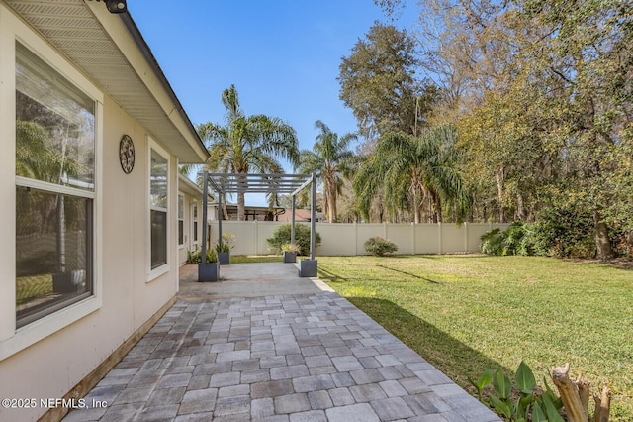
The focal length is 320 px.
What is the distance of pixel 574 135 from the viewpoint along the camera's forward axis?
383 inches

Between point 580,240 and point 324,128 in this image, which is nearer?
point 580,240

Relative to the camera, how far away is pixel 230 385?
105 inches

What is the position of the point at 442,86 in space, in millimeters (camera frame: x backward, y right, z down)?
(-20766, 8135, -8008)

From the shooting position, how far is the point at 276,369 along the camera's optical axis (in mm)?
2967

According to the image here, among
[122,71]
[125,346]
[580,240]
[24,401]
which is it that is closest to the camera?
[24,401]

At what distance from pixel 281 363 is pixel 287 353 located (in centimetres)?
25

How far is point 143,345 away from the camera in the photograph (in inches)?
141

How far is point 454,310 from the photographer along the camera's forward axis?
5383 millimetres

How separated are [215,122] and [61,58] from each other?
13.8 metres

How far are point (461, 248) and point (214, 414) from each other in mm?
15602

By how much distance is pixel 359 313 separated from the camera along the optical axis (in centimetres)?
489

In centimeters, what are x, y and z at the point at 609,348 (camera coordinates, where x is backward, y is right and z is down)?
(-381, 347, 162)

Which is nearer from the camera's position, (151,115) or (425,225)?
(151,115)

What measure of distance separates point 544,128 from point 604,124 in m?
2.48

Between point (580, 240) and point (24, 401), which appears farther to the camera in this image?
point (580, 240)

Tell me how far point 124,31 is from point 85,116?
0.94 meters

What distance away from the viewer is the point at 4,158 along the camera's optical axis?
174 cm

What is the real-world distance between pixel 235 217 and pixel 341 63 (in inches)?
536

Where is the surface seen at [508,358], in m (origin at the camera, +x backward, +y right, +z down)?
(-3.47, 2.08, 1.59)

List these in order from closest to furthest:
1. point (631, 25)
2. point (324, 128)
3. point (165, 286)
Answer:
point (165, 286) < point (631, 25) < point (324, 128)

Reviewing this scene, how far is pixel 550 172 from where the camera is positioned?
42.0 ft

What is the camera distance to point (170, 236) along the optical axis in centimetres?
521
